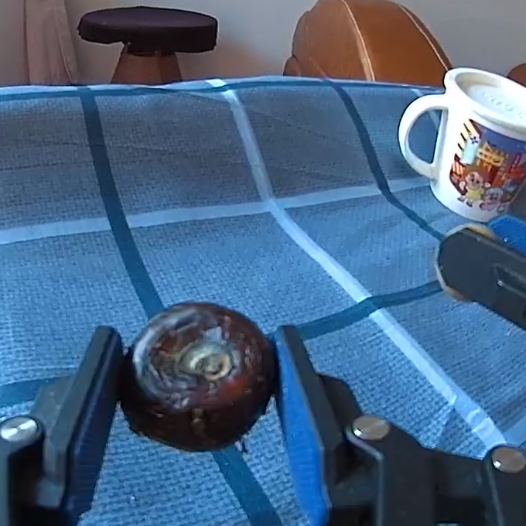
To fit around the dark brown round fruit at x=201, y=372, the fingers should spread 0.03m.
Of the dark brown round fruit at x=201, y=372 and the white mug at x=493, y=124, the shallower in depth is the dark brown round fruit.
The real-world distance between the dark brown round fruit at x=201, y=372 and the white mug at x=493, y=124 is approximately 0.29m.
